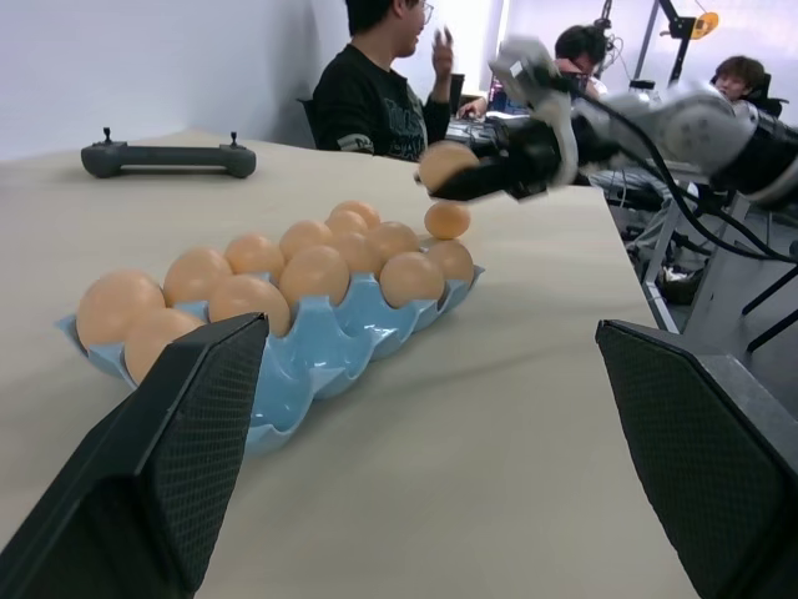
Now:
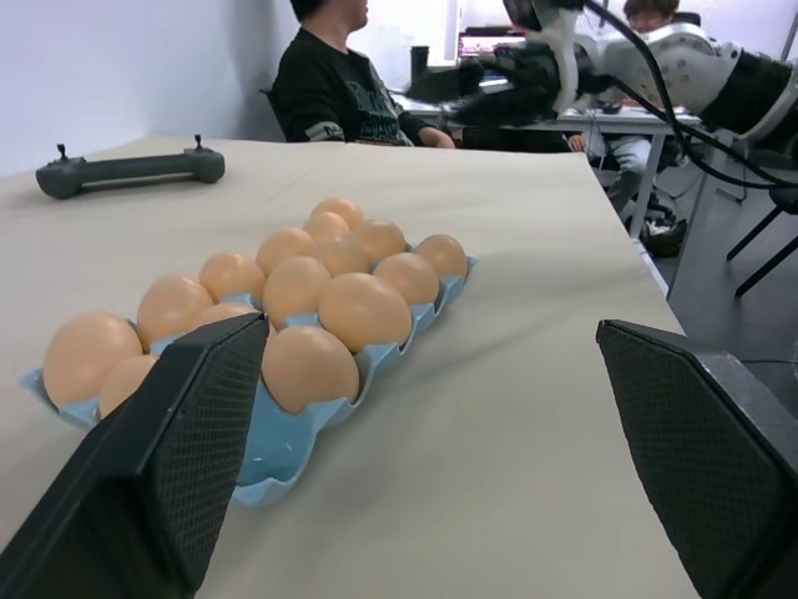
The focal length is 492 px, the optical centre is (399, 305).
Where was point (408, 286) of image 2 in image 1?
[415, 282]
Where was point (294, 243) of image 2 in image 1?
[315, 235]
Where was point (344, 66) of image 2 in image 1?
[383, 84]
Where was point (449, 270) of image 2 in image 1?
[456, 274]
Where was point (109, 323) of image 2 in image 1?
[139, 281]
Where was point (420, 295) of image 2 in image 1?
[426, 291]
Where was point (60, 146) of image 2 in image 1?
[106, 129]
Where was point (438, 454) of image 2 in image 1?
[424, 436]
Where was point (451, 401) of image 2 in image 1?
[444, 393]
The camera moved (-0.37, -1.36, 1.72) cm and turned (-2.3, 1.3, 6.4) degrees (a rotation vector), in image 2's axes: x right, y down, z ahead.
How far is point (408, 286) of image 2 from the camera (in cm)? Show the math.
Same point in image 1: (415, 282)
Lens distortion: small
Corrected for the turn = (415, 282) rotated by (2.3, -1.3, -6.4) degrees = (400, 261)
Shift in y = 261 − 286 = -25 px
Pixels from centre = 261 − 305 = -44 px
Depth = (focal length × move down − pixels from centre × move ahead) ÷ shift = (492 × (-1.36) − (-44) × 1.72) ÷ (-25) = (-669.12 − (-75.68)) ÷ (-25) = -593.44 ÷ (-25) = 23.7 cm
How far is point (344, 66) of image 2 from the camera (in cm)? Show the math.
Same point in image 1: (383, 84)
Lens distortion: small
Corrected for the turn = (383, 84) rotated by (2.3, -1.3, -6.4) degrees = (345, 63)
Shift in y = 63 − 66 = -3 px, too small to triangulate
Estimated depth ≈ 124.4 cm
